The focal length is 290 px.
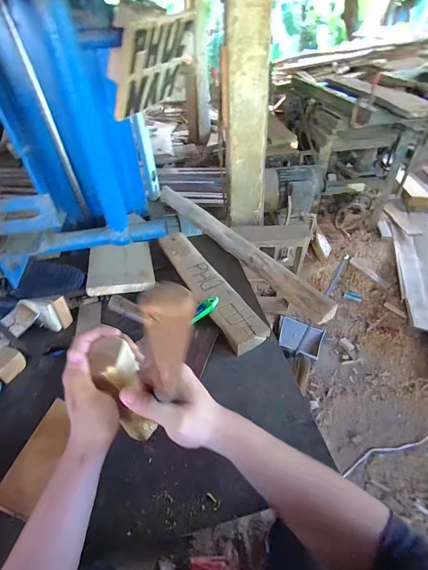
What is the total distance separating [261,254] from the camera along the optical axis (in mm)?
689

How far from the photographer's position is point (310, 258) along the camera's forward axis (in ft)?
6.039

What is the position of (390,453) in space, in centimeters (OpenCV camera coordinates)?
(67.0, 64.4, 109.2)

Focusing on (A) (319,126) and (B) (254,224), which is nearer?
(B) (254,224)

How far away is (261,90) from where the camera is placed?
3.330 ft

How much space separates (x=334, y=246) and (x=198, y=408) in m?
1.977

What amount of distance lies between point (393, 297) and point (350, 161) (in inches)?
37.96

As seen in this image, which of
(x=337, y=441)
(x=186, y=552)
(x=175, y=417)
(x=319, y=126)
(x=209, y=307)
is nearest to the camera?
(x=175, y=417)

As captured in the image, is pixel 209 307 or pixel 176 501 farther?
pixel 209 307

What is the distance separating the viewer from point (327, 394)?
50.03 inches

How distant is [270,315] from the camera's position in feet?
4.952

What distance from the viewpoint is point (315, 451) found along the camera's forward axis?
0.414 meters

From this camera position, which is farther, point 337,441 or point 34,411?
point 337,441

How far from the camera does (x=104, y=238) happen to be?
411mm

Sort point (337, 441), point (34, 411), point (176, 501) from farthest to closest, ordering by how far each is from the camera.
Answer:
1. point (337, 441)
2. point (34, 411)
3. point (176, 501)

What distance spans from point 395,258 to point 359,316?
54.2 centimetres

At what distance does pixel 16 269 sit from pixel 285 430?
45.9 centimetres

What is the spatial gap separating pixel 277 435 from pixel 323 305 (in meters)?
0.259

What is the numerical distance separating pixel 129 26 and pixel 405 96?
2.033 m

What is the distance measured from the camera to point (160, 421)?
10.89 inches

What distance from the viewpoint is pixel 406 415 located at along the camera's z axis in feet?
3.909

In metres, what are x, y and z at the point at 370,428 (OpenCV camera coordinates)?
(0.637, 0.581, 1.164)

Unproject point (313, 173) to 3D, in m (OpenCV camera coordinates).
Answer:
(0.499, -0.560, 1.438)
